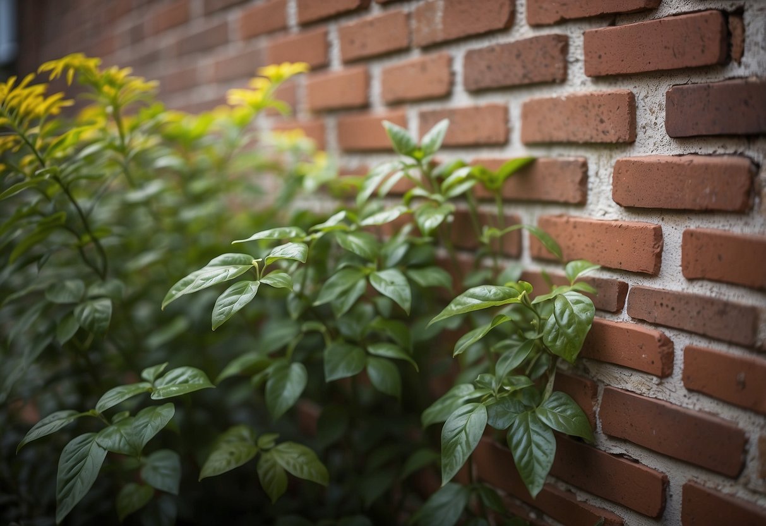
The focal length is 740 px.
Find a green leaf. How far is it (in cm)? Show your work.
Pixel: (478, 301)
Endpoints: (428, 322), (517, 291)
Size in pixels = √((517 − 428)² + (322 − 291)²) = 94 px
True size ≈ 10.5 cm
Distance = focal length × true size / size in pixels = 740 × 10.5 / 94 = 82.7 cm
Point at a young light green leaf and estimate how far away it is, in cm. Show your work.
Pixel: (532, 449)
Endpoints: (526, 411), (536, 495)
Size in pixels = √((536 − 526)² + (495 − 411)²) = 85 px
True size ≈ 9.0 cm
Distance = focal length × true size / size in pixels = 740 × 9.0 / 85 = 78.4 cm
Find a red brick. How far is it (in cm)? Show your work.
Pixel: (673, 431)
Endpoints: (601, 404), (742, 456)
Size in pixels = √((742 − 601)² + (456 − 404)²) = 150 px
True size ≈ 16.5 cm
Distance = focal length × true size / size in pixels = 740 × 16.5 / 150 = 81.4 cm
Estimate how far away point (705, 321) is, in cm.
79.6
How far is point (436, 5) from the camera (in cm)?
106.2
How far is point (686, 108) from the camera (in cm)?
80.3
